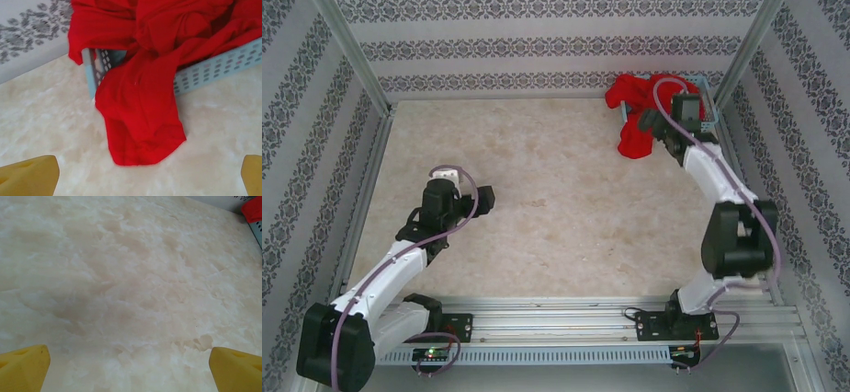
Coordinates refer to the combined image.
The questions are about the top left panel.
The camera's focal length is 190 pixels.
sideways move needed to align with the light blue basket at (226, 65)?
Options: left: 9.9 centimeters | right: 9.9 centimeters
right: 9.9 centimeters
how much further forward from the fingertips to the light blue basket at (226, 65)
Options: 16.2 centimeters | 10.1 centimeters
16.2 centimeters
